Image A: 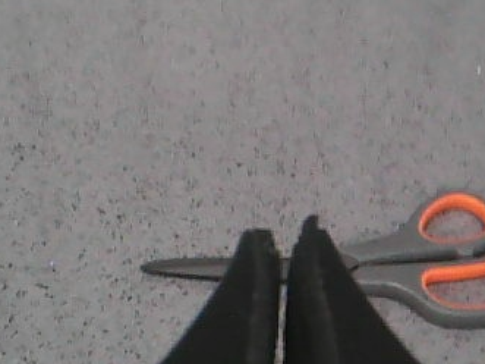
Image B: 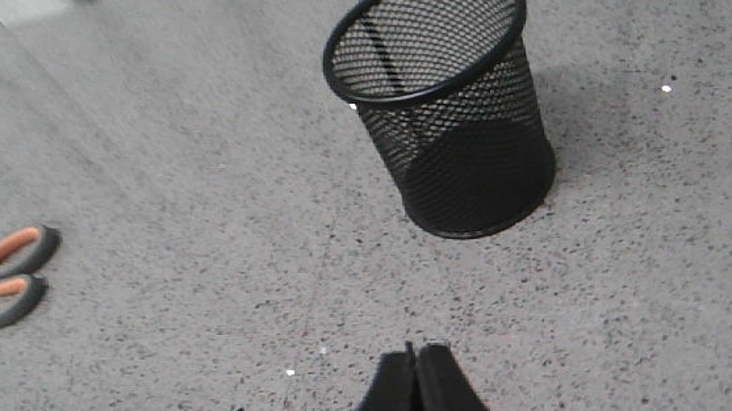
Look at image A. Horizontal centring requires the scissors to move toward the left.
